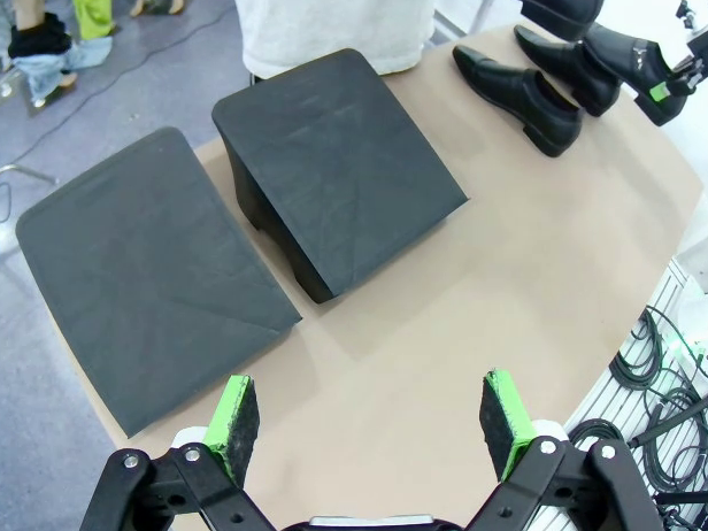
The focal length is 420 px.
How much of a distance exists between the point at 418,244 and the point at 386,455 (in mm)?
264

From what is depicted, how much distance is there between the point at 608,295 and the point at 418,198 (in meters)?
0.346

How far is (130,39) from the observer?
1.808m

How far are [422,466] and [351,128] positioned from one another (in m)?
0.394

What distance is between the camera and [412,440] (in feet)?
1.420

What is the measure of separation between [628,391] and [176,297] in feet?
2.570

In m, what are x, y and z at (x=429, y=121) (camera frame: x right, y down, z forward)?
(0.118, -0.227, 0.621)

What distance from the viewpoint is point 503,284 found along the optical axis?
52.9 centimetres

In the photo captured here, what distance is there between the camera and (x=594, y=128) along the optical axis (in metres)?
0.705

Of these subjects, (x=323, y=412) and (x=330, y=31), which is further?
(x=330, y=31)

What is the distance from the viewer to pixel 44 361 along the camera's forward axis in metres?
1.154

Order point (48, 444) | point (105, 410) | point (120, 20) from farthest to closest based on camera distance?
1. point (120, 20)
2. point (48, 444)
3. point (105, 410)

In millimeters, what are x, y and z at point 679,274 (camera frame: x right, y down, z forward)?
(794, 20, 791)

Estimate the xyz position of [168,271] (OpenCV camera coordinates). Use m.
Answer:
(-0.179, 0.006, 0.373)

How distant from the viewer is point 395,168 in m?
0.476

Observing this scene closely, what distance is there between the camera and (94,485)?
103.0cm

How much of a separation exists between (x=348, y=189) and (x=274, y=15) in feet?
0.941

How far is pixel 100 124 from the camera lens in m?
1.576

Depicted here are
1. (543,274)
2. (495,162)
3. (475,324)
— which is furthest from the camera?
(495,162)

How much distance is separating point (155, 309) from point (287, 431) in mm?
187

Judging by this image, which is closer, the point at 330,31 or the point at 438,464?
the point at 438,464

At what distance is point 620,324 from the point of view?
53.7 centimetres
